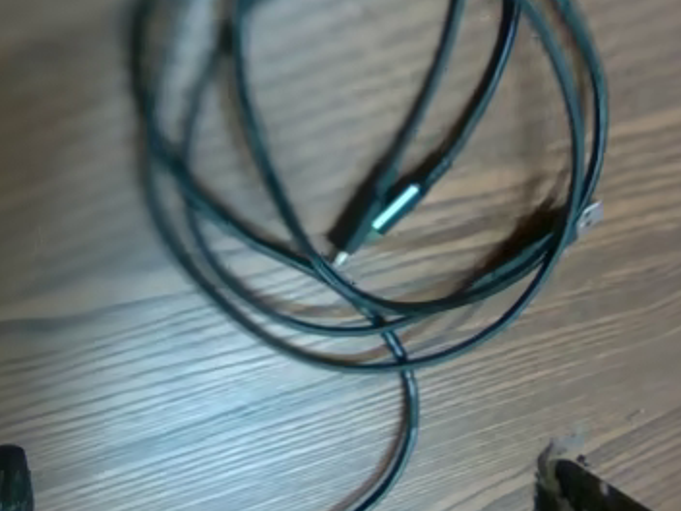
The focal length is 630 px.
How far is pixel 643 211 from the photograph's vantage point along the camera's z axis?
0.278 meters

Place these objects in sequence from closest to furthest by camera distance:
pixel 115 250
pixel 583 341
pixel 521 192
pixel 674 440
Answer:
pixel 115 250 < pixel 521 192 < pixel 583 341 < pixel 674 440

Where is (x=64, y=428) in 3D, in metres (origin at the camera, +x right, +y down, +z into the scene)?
(-0.105, 0.066, 0.230)

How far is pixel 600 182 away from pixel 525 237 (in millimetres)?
38

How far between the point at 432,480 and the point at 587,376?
0.292 feet

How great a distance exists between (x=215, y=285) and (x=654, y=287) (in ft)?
0.661

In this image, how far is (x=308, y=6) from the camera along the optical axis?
200mm

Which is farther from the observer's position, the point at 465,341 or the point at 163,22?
the point at 465,341

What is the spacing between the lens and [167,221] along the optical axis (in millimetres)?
212

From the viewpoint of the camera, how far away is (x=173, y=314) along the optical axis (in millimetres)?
226

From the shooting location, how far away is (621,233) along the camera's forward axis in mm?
279

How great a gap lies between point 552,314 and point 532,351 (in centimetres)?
1.9

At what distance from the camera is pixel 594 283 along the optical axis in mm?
286

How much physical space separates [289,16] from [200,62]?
0.032m

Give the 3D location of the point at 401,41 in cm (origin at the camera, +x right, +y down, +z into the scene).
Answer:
(2.0, -7.2, 21.5)

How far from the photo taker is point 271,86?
0.677ft

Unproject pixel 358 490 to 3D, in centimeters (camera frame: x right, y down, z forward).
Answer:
(0.8, 10.9, 29.1)

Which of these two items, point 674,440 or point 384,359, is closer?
point 384,359

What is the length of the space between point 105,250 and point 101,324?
2.9cm

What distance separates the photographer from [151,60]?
0.627 feet

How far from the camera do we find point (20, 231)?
19.7 centimetres

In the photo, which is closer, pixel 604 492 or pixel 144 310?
pixel 604 492

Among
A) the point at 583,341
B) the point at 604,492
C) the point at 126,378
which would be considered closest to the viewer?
the point at 604,492
